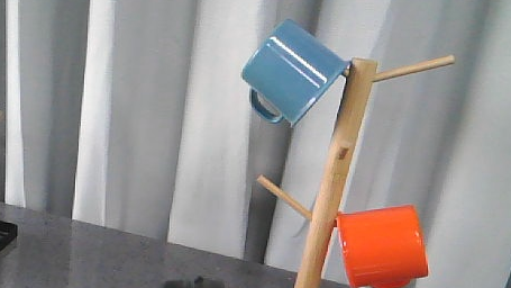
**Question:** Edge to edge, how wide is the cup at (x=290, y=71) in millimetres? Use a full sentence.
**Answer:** The real width of the cup at (x=290, y=71) is roughly 84 millimetres.

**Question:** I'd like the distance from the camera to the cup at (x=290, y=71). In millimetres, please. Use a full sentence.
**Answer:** The cup at (x=290, y=71) is at a depth of 475 millimetres.

